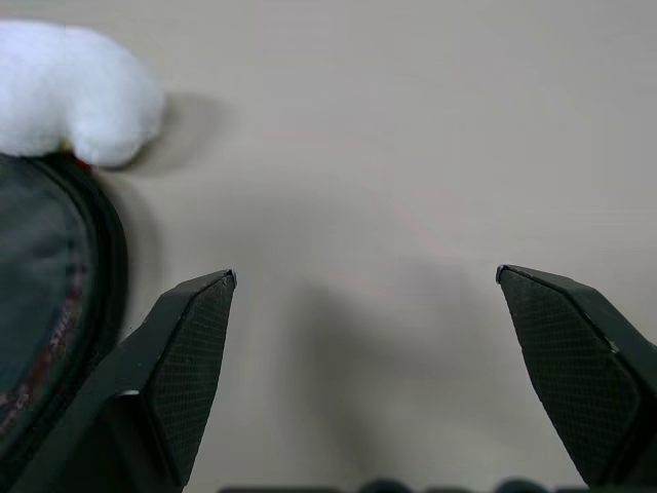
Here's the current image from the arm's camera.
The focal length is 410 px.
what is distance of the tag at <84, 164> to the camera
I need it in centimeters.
That's 17.0 centimetres.

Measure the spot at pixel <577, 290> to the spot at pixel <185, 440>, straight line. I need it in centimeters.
Best guess: 7.7 centimetres.

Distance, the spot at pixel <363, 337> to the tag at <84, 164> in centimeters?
Looks like 13.6 centimetres.

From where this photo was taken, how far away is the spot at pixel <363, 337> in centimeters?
Somewhere near 13.4 centimetres.

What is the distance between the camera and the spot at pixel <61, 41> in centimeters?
It's about 14.6 centimetres away.

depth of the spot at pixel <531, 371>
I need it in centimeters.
It's 8.8 centimetres away.

